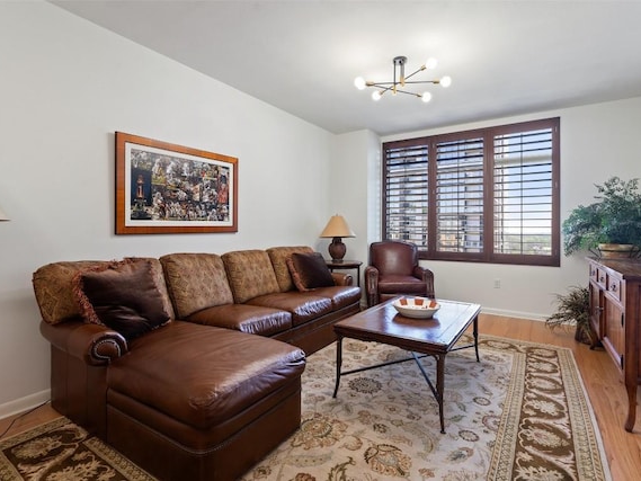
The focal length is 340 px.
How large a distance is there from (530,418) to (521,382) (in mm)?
496

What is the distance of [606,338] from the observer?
2.36m

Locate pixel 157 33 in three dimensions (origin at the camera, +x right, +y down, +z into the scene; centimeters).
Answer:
(-120, -153, 252)

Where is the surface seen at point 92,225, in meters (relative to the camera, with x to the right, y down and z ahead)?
(-1.62, -0.11, 2.45)

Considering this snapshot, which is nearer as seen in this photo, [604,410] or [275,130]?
[604,410]

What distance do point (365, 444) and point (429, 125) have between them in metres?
4.05

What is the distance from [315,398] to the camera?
222 cm

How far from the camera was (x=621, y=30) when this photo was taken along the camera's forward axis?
7.63ft

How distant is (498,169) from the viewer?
4.22m

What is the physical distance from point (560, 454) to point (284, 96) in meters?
3.67

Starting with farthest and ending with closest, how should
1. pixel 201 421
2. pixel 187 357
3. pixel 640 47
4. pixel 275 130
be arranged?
1. pixel 275 130
2. pixel 640 47
3. pixel 187 357
4. pixel 201 421

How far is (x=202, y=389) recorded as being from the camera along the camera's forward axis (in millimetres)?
1385

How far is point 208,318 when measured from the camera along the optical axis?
2.50m

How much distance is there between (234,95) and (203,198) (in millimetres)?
1170

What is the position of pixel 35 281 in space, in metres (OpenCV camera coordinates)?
(-1.66, 0.24, 2.01)

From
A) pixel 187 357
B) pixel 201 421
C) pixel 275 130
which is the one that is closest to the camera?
pixel 201 421

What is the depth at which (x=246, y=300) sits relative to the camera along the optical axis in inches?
120

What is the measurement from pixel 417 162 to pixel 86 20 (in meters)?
3.91

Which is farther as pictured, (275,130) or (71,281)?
(275,130)

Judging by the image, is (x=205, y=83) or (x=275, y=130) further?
(x=275, y=130)

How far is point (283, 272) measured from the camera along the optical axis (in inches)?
140

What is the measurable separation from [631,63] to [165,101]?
3976mm

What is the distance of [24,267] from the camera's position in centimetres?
214
